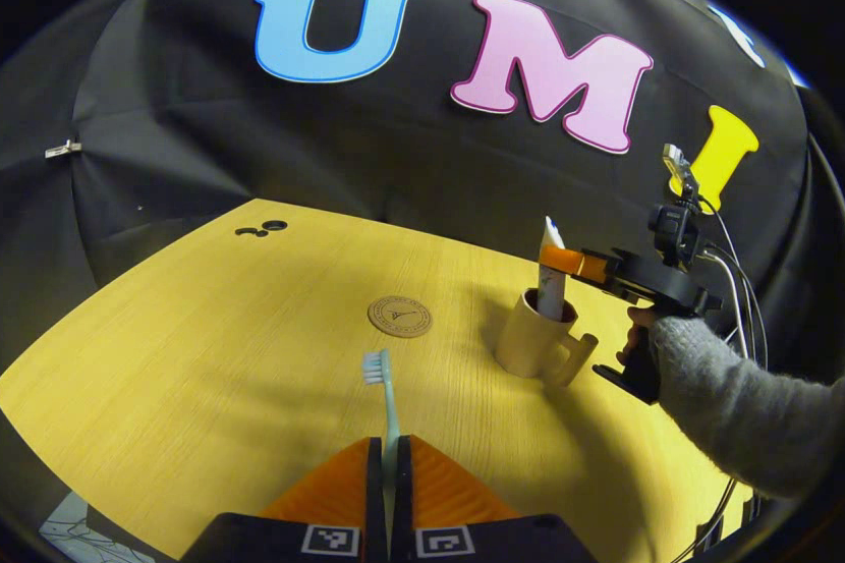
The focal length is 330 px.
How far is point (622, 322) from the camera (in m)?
0.57
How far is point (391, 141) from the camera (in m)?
0.56
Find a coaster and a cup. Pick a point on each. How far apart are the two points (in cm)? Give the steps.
Coaster: at (396, 313), depth ≈ 46.9 cm
Cup: at (531, 338), depth ≈ 36.0 cm
Offset in the image plane ≈ 16.3 cm
Depth offset = 46.9 - 36.0 = 10.9 cm
Straight-line distance = √(offset in the image plane² + depth offset²) = √(16.3² + 10.9²) = 19.6 cm
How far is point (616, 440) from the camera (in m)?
0.31
